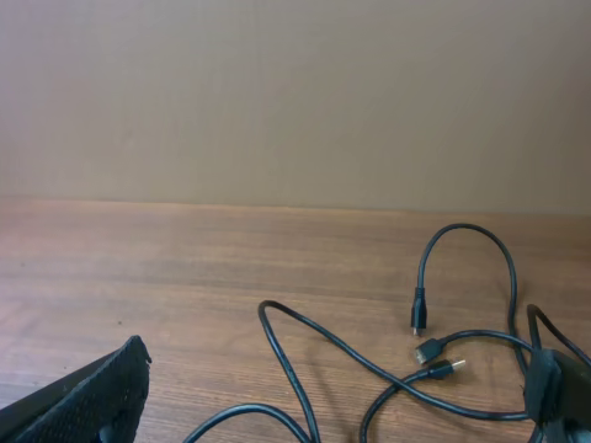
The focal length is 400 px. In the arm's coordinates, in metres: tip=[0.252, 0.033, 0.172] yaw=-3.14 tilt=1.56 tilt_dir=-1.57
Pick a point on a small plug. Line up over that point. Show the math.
Small plug: pixel (419, 302)
Where the gripper would land: below the image
Offset right in the image ≈ 0.067 m
Offset up in the image ≈ 0.235 m
Image right, in the arm's axes = (cos(yaw), sin(yaw)) = (cos(-3.14), sin(-3.14)) = (-1.000, -0.002)
Image up, in the arm's axes = (-sin(yaw), cos(yaw)) = (0.002, -1.000)
Move = offset right × image right + offset up × image up = 0.067 × (-1.000, -0.002) + 0.235 × (0.002, -1.000) = (-0.067, -0.235) m
Target = tip + move = (0.252, 0.033) + (-0.067, -0.235) = (0.185, -0.202) m
Distance to move = √((-0.067)² + (-0.235)²) = 0.244 m
Already lined up (within 0.02 m)? 0.244 ≥ 0.02, so no
